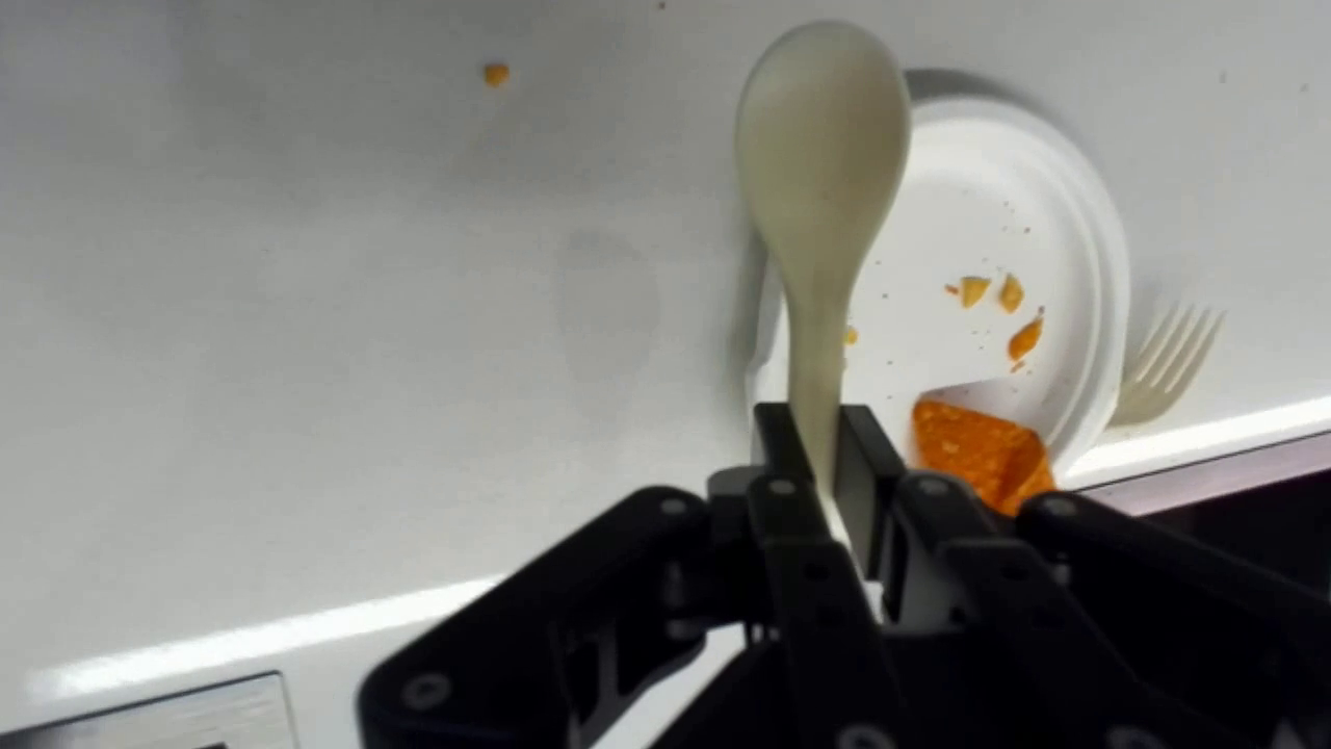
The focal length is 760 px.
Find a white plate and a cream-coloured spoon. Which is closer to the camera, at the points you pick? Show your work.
White plate: at (1005, 206), depth ≈ 25.6 cm
Cream-coloured spoon: at (825, 102), depth ≈ 15.9 cm
Depths: 15.9 < 25.6
Closer: cream-coloured spoon
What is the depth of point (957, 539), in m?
0.108
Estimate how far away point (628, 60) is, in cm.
20.5
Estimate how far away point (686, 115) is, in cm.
21.4
